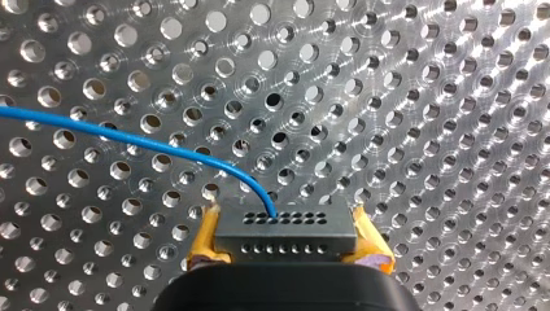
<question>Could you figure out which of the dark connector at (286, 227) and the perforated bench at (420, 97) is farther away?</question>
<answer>the perforated bench</answer>
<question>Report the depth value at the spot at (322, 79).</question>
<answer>7.5 in</answer>
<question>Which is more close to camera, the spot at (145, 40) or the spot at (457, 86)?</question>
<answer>the spot at (145, 40)</answer>
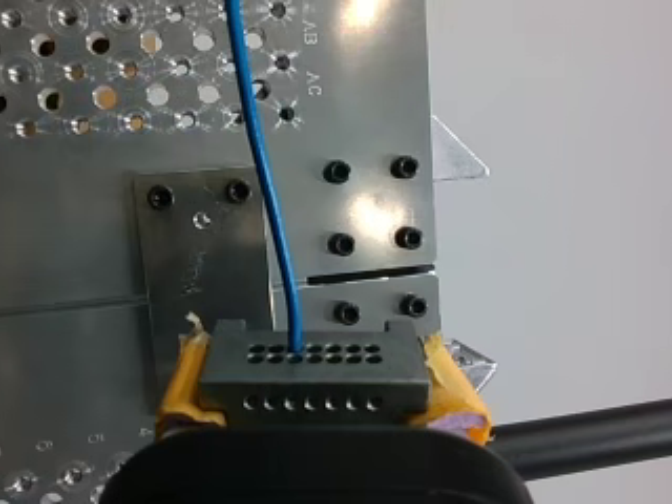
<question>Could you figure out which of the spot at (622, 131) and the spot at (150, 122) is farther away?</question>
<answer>the spot at (622, 131)</answer>
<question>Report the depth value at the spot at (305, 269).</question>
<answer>10.5 in</answer>
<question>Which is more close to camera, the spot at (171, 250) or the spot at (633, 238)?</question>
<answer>the spot at (171, 250)</answer>
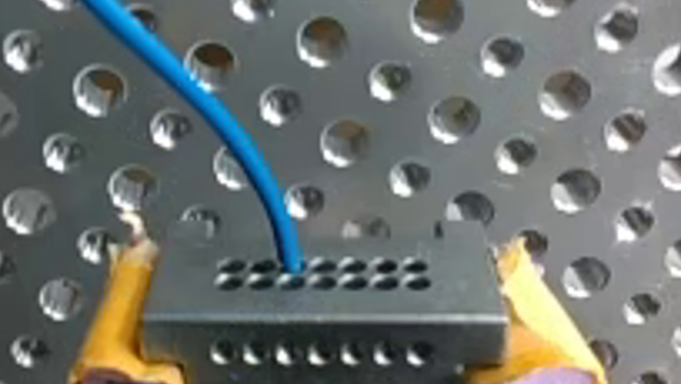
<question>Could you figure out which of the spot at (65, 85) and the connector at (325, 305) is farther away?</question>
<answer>the spot at (65, 85)</answer>
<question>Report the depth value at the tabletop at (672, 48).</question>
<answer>7.3 in</answer>
